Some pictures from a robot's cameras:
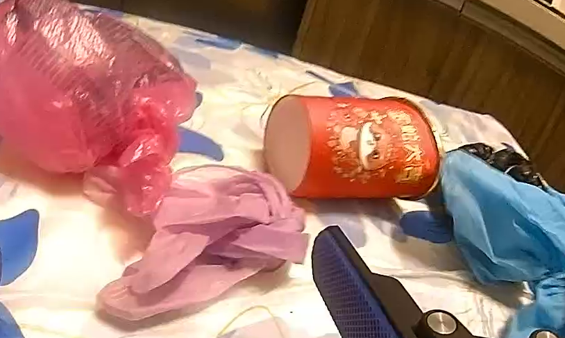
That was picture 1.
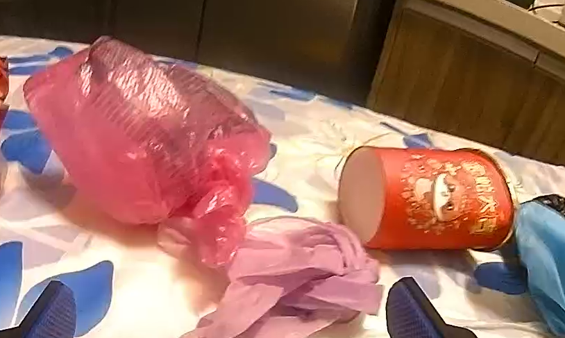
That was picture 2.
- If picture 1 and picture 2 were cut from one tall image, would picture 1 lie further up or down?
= down
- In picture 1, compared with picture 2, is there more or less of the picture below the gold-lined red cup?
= more
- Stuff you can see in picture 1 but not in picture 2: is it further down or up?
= down
